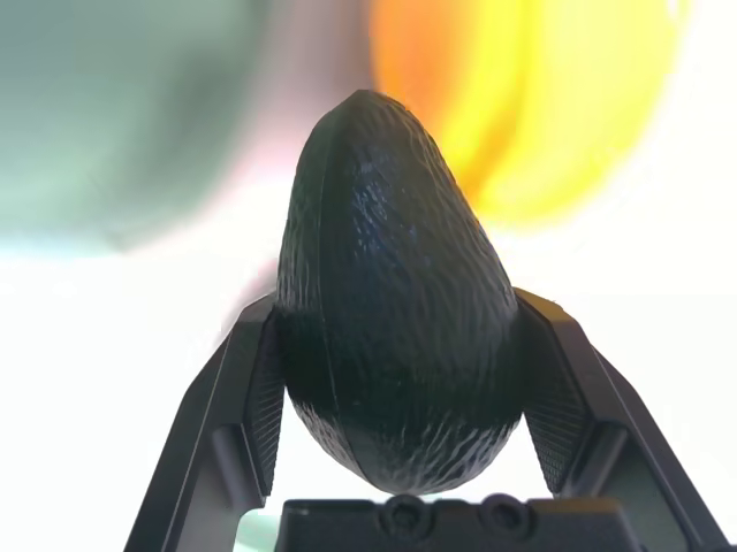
What distance is pixel (575,452) from the camera at? Give it in millimeters.

That's 94 mm.

Camera-to-pixel (450,376) range? Give it in millimeters.

99 mm.

Pixel (181,478) is it farther from camera than pixel (157,431)? Answer yes or no.

no

distance pixel (374,238) and pixel (181,478)
Give it in millimeters.

Looks like 57 mm.

Less than 40 mm between the lens and pixel (226,391)? Answer yes or no.

no

Taking 230 mm as the threshold, is pixel (374,238) beyond it from the camera? Answer yes or no.

no

Any idea how far pixel (157,431) is from pixel (575,452)? Give it in millimeters.

~190 mm

Estimate depth: pixel (386,221). Give it in millimeters.

The depth is 94 mm.

